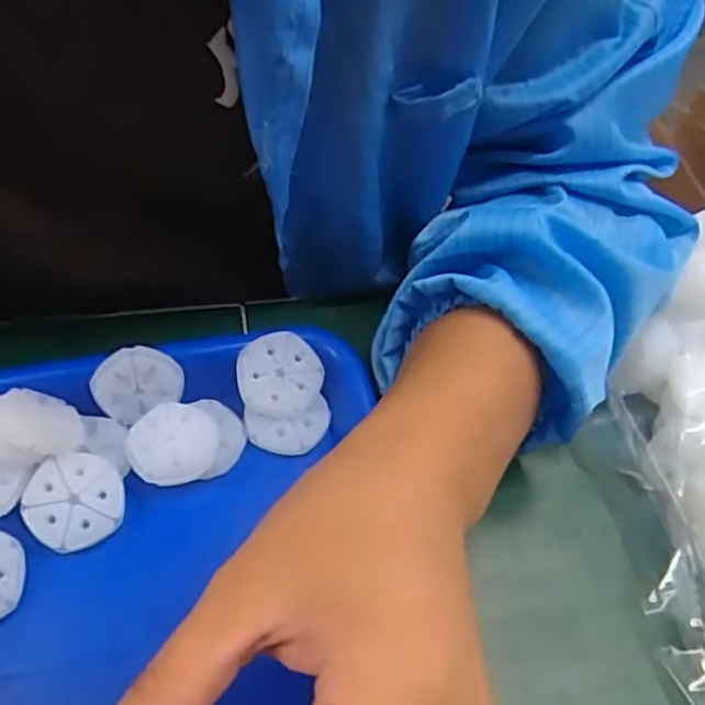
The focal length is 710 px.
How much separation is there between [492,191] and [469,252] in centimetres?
5.3

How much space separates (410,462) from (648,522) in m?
0.142

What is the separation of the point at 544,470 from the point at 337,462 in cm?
14.3

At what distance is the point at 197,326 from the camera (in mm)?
374

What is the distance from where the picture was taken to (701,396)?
31.5cm

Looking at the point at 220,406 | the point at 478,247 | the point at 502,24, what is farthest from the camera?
the point at 220,406

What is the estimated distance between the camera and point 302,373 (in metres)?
0.324

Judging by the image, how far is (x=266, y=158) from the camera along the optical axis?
0.287 meters

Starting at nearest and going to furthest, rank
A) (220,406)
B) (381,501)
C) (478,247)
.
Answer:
(381,501)
(478,247)
(220,406)

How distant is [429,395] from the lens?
0.260m

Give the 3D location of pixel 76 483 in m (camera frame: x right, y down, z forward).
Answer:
(-0.113, 0.054, 0.291)

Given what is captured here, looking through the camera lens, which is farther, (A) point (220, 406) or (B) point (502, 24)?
(A) point (220, 406)

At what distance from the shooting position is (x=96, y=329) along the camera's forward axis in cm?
35.9

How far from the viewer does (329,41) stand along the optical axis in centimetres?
24.9

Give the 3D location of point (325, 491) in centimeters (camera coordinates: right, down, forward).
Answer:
(-0.9, 4.5, 23.2)

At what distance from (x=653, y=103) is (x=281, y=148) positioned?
6.74 inches

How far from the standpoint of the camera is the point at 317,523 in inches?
8.67

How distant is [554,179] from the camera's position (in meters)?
0.317

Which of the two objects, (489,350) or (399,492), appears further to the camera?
(489,350)

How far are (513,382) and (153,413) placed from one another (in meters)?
0.154

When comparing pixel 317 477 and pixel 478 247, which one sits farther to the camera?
pixel 478 247

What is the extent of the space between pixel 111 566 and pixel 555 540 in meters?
0.199

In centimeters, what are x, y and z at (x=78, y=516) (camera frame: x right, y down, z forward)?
(-11.1, 6.6, 28.8)
